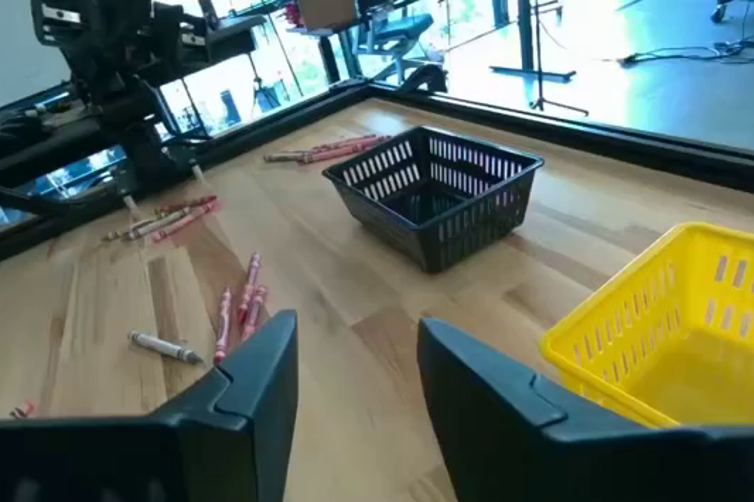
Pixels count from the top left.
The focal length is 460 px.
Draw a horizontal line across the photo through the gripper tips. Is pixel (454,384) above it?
Nope
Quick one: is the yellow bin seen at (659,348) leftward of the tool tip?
Nope
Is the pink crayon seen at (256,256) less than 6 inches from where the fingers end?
Nope
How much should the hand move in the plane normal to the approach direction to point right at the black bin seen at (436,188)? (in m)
right by 0.091 and down by 0.038
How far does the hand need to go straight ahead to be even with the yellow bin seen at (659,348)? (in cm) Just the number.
10.0
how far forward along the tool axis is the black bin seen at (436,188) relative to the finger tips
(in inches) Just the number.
13.0
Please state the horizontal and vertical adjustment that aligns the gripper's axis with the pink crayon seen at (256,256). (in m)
left by 0.078 and down by 0.098
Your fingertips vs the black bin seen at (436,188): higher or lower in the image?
Lower
